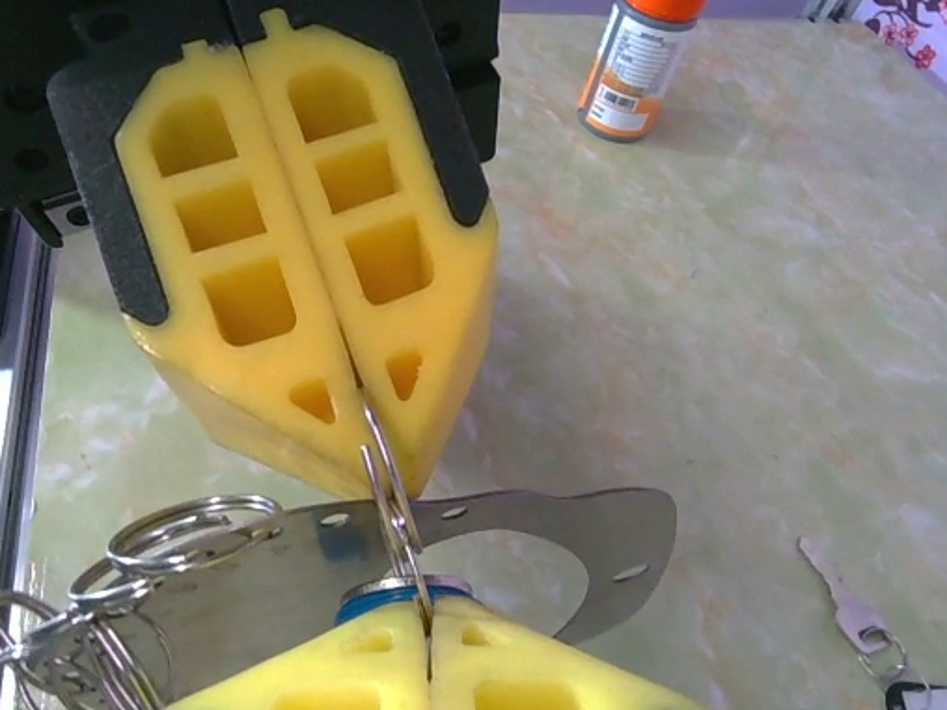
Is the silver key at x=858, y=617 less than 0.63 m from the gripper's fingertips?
yes

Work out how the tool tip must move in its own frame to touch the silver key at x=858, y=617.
0.189 m right; 0.160 m down; 0.164 m forward

